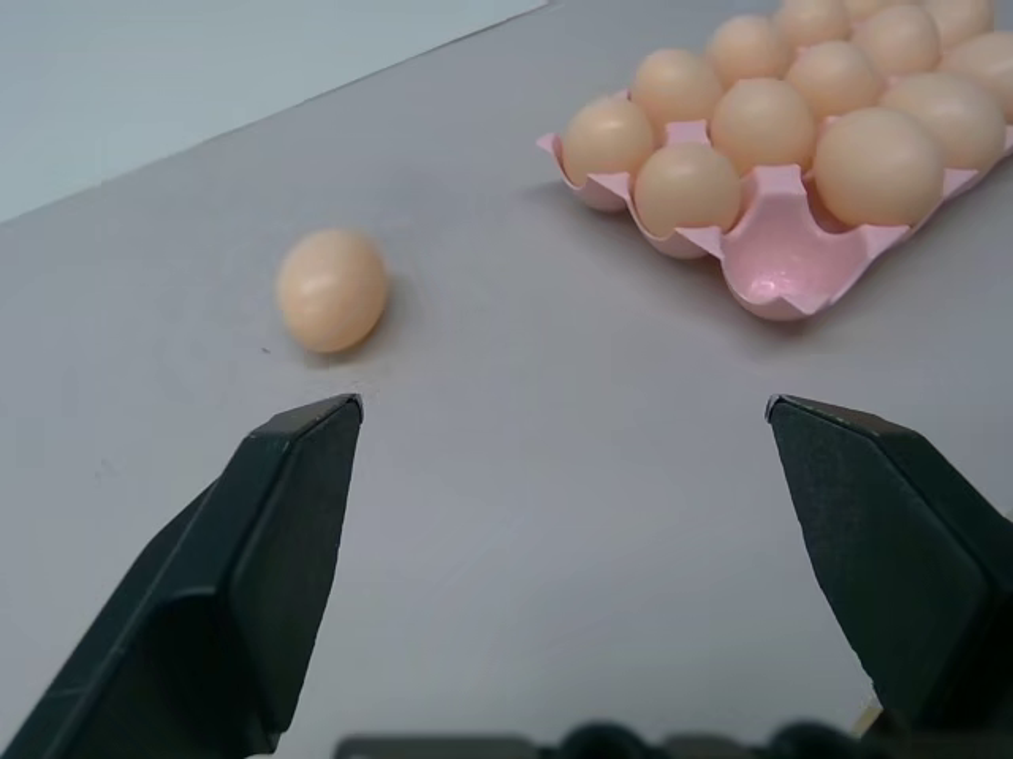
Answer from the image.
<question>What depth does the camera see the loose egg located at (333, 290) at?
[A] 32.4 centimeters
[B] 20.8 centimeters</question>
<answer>B</answer>
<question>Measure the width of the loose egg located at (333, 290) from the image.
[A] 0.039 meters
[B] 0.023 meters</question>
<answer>A</answer>
